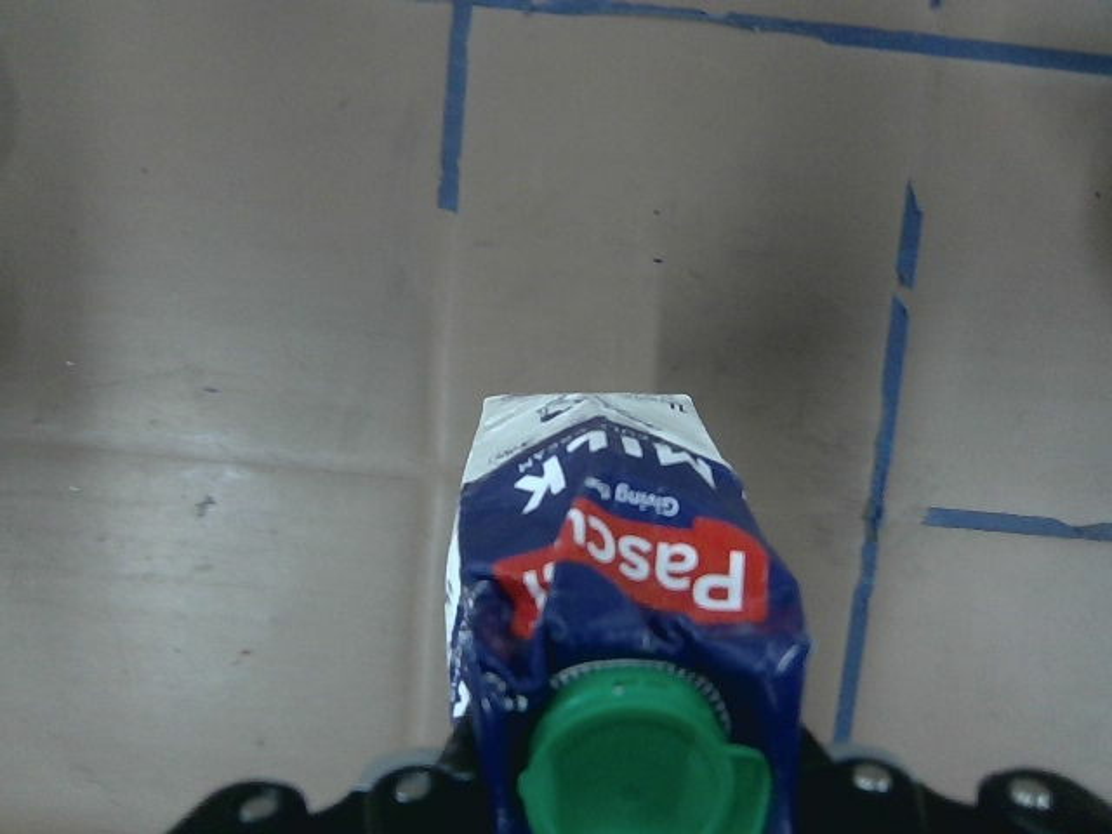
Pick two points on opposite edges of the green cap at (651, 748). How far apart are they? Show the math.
Actual size ≈ 3.2 cm
Opposite edges: (530, 748), (749, 748)
Size in the image = 749 − 530 = 219 px
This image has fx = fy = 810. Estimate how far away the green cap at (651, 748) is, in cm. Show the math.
Depth = focal length × actual size / size in the image = 810 × 3.2 / 219 = 11.8 cm
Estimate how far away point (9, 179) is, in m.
0.395
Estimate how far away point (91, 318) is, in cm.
40.4
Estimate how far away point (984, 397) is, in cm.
41.6
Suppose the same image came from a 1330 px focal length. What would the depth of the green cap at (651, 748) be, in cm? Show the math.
Depth = focal length × actual size / size in the image = 1330 × 3.2 / 219 = 19.4 cm
